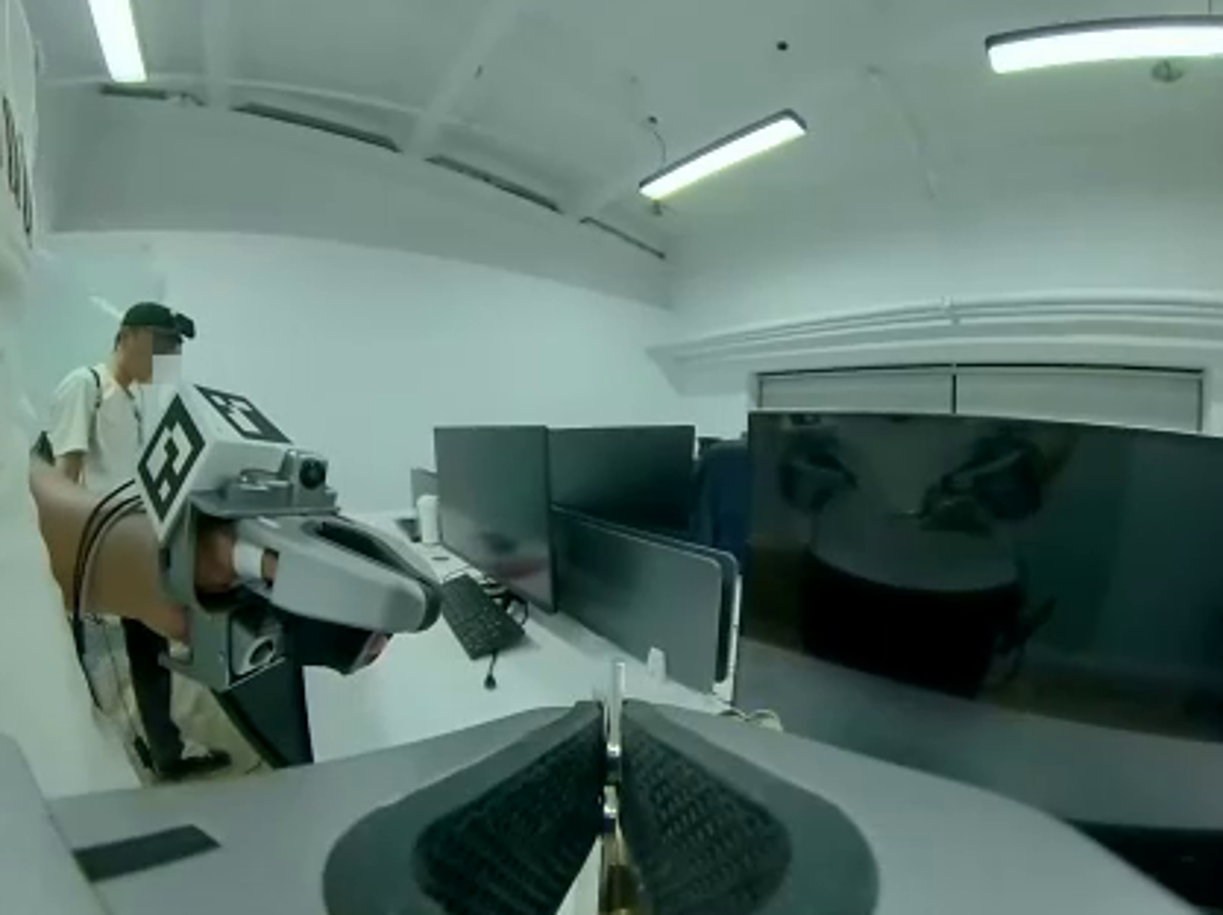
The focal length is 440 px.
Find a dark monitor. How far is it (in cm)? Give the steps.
Location: (491, 470)
Edges: (490, 429), (498, 582)
Size in the image = √((498 − 490)² + (582 − 429)²) = 153 px
True size ≈ 35.7 cm
Depth = focal length × true size / size in the image = 440 × 35.7 / 153 = 102.7 cm
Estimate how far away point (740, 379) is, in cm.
414.5
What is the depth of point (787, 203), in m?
3.33
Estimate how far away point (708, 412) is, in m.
4.47
